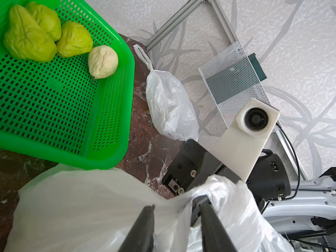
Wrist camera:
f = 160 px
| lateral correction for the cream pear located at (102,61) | left |
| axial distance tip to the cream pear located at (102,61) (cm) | 38.4 |
